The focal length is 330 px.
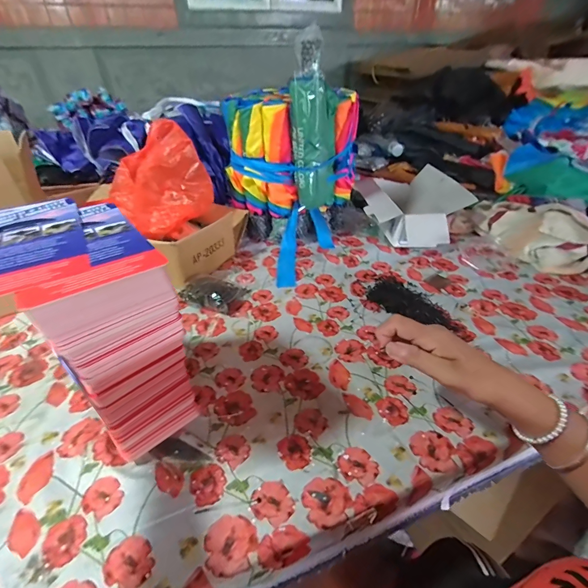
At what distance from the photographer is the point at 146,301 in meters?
0.253

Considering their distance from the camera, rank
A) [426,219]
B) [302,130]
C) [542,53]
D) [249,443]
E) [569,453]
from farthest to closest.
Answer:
[542,53] > [426,219] > [302,130] > [249,443] > [569,453]

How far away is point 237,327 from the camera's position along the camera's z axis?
55.3cm

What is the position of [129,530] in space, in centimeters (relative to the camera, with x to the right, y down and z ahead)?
(-15.5, 22.4, 31.3)

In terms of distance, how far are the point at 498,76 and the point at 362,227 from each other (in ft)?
3.060

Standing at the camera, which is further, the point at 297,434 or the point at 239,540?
the point at 297,434

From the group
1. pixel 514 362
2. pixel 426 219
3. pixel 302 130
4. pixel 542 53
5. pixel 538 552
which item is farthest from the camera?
pixel 542 53

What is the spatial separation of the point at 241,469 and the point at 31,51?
9.035 ft

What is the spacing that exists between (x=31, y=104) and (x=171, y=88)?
2.906ft

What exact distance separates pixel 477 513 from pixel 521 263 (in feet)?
1.822

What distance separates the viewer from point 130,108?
218.9cm

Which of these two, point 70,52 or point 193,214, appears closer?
point 193,214

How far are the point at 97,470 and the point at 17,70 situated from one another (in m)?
2.677

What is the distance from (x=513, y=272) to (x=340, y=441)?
0.523m

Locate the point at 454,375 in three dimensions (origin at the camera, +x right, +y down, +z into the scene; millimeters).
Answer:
(144, 73, 297)

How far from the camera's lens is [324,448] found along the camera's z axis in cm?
37.6

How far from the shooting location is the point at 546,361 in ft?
1.541

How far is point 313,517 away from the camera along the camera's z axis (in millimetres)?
318

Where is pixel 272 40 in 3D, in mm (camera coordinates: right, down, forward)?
(-128, -1497, 1963)

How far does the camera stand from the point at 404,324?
31.6 cm

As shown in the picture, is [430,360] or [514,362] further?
[514,362]

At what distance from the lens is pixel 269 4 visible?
6.914 feet

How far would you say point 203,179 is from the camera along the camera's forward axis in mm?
690
